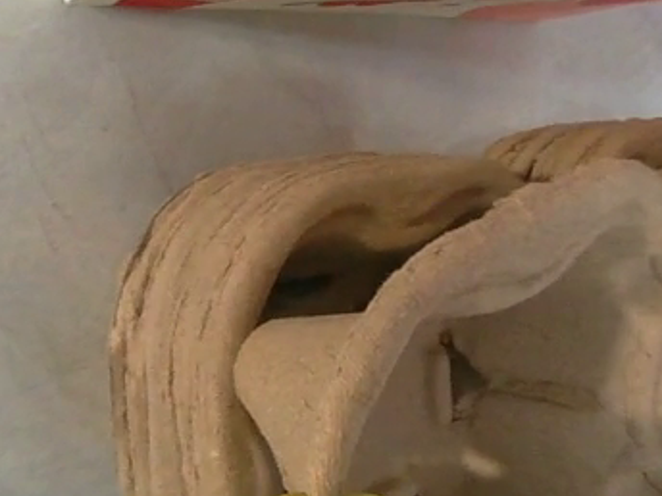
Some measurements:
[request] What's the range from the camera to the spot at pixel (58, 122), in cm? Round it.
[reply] 19cm.
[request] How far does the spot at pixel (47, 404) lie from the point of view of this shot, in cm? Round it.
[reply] 19cm.
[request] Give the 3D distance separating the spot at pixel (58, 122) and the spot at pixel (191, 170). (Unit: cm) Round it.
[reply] 4cm.
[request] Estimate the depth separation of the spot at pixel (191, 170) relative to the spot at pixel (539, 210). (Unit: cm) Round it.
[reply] 11cm.
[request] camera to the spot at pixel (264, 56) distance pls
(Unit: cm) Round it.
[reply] 23cm.
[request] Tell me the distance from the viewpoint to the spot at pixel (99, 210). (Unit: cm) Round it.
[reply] 20cm.
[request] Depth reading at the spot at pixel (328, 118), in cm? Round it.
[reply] 25cm.
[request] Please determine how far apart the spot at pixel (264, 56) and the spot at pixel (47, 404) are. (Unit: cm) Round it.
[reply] 12cm.
